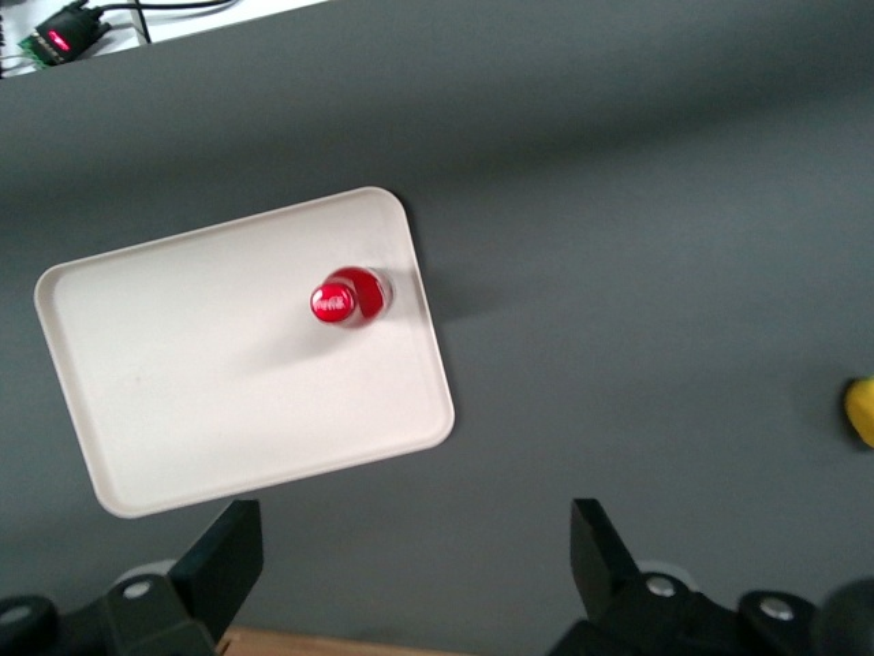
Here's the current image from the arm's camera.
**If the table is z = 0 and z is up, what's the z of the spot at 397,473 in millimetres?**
0

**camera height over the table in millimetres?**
530

